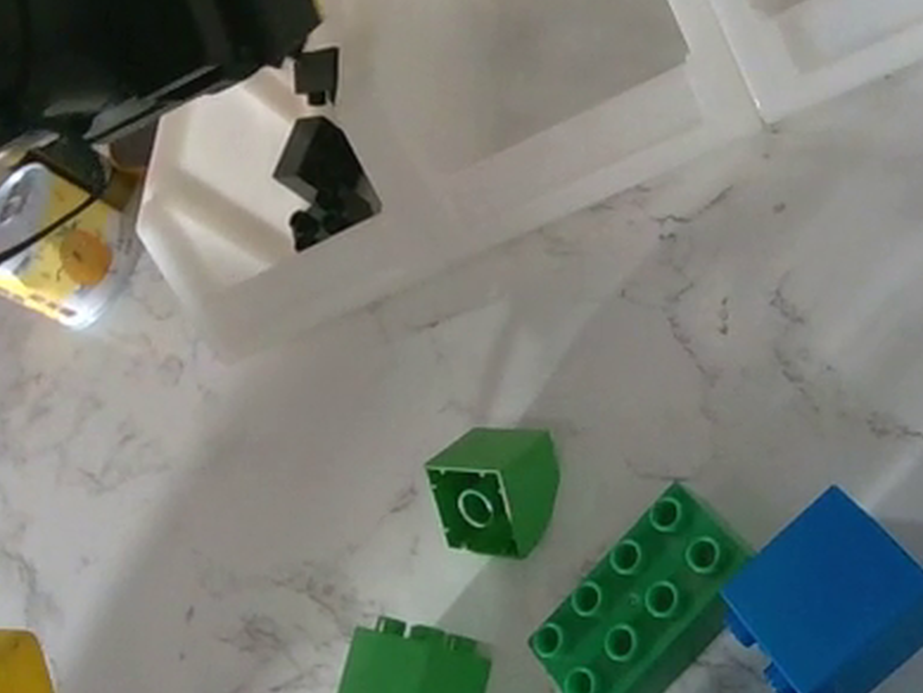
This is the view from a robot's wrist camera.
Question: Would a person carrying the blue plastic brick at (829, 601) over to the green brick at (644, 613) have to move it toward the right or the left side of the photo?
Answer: left

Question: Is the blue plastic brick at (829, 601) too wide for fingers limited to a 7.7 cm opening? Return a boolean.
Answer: false

